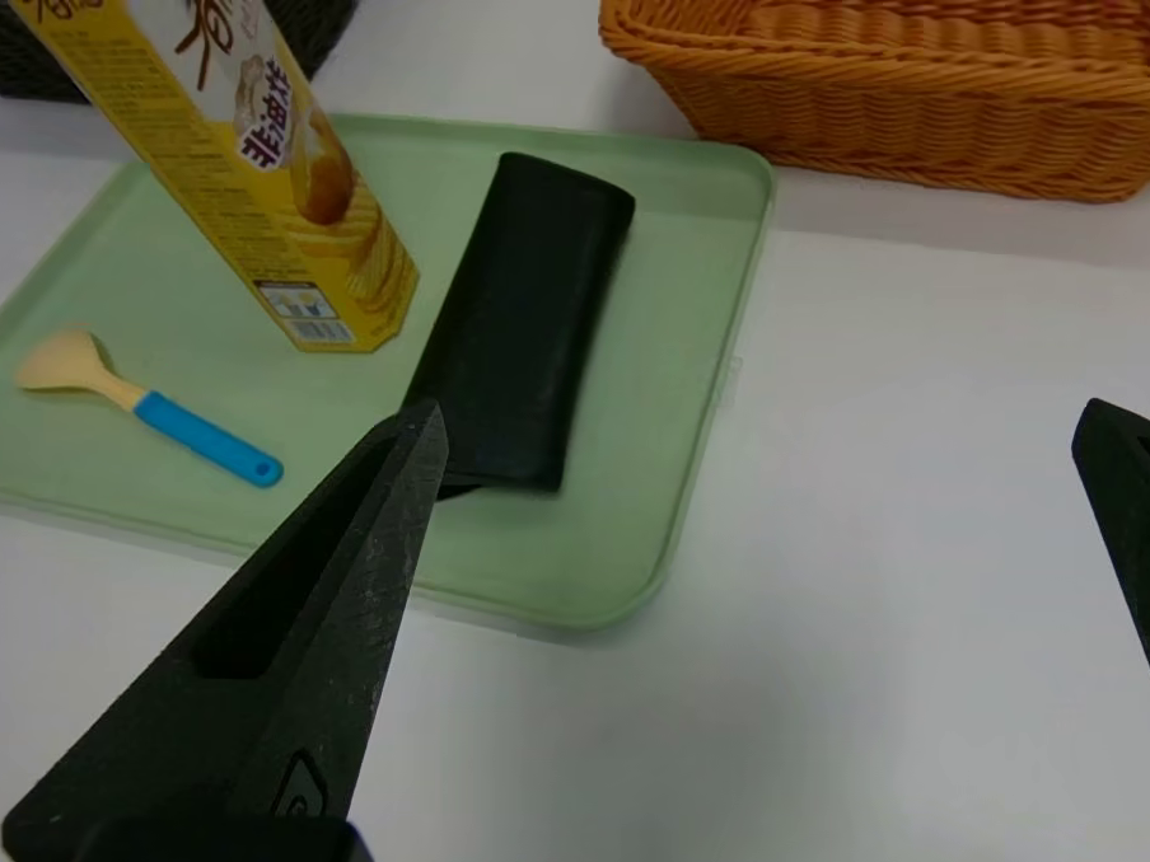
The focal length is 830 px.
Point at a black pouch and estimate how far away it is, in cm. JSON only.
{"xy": [512, 335], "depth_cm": 34.4}
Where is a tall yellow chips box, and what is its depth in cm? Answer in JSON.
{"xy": [185, 68], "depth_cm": 26.7}
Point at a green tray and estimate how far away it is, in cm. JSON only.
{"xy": [552, 561], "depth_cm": 33.0}
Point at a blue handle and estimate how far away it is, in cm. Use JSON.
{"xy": [218, 446], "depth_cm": 36.3}
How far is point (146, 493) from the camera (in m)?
0.368
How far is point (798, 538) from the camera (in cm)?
32.6
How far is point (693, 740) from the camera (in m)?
0.291
